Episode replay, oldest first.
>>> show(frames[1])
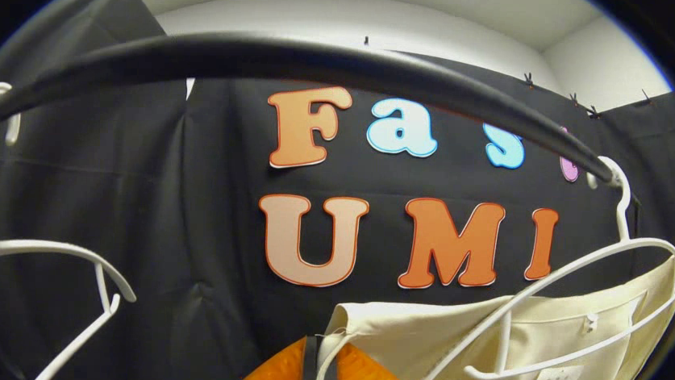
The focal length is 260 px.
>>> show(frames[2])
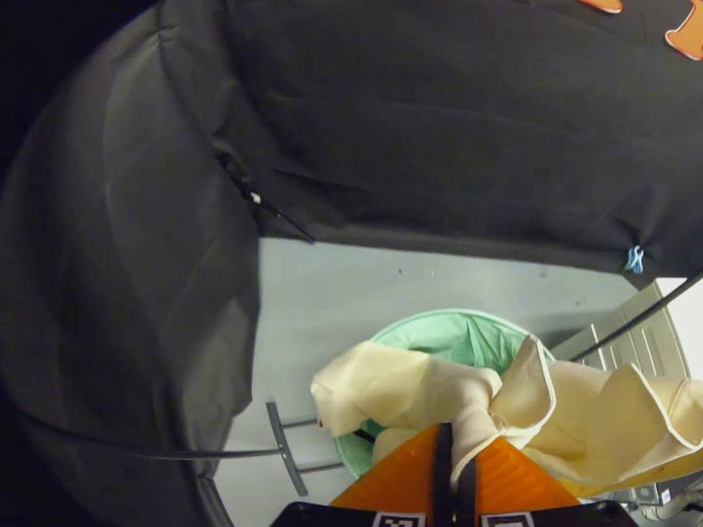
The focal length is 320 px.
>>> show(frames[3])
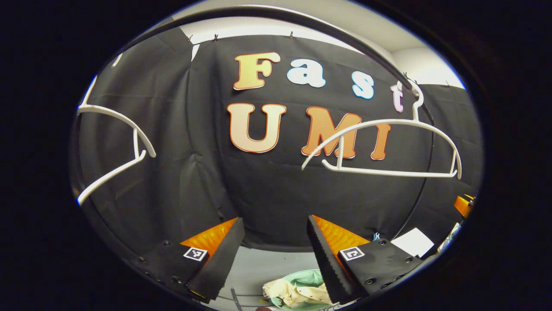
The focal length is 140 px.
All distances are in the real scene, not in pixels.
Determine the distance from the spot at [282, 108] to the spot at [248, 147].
31.1cm

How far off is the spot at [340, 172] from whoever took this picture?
77.4cm

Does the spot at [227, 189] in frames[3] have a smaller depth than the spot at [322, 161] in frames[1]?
No

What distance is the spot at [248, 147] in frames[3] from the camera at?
76.2cm

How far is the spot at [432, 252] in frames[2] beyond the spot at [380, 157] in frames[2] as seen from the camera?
30.4cm

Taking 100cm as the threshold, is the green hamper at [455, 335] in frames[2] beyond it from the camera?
No

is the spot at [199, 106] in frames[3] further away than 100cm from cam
No

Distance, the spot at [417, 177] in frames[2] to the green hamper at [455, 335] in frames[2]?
52.1cm

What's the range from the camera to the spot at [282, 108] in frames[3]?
69.6cm

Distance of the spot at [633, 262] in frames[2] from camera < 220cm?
Yes

